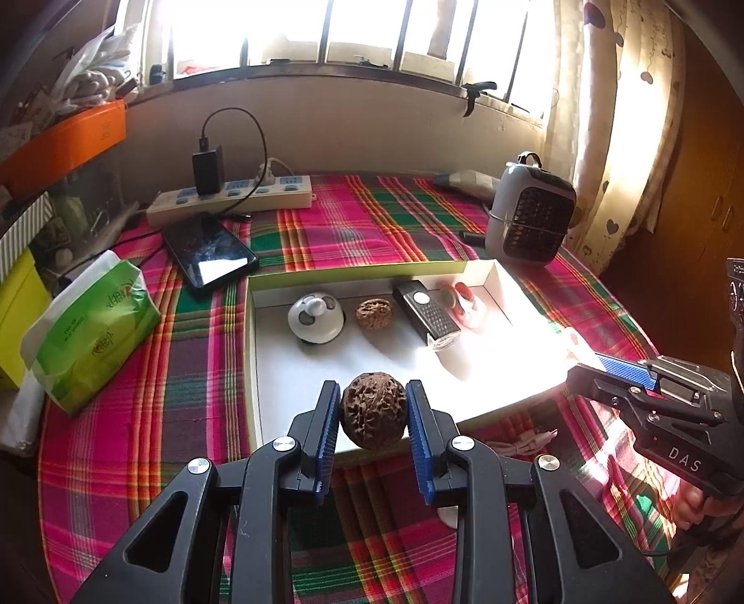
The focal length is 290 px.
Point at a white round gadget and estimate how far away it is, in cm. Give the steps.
Pixel: (316, 315)
Edge pixels: (298, 337), (335, 299)
Size in the image = √((335 − 298)² + (337 − 299)²) = 53 px
True size ≈ 4.2 cm
Depth = focal length × true size ÷ size in the image = 290 × 4.2 ÷ 53 = 23.0 cm
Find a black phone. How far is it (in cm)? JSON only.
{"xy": [210, 256], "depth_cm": 26.2}
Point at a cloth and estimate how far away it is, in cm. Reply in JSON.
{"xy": [174, 405], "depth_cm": 16.2}
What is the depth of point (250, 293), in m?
0.213
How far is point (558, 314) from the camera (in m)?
0.288
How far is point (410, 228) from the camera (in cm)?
36.9
